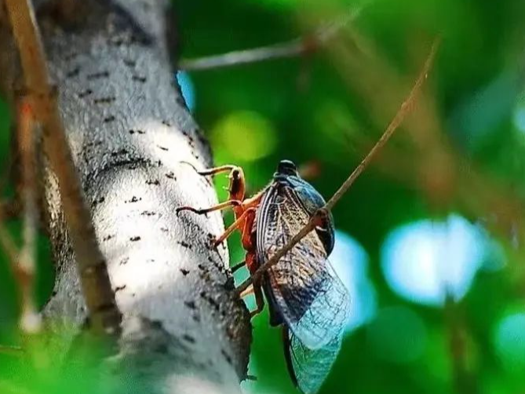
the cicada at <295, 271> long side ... 0.052m
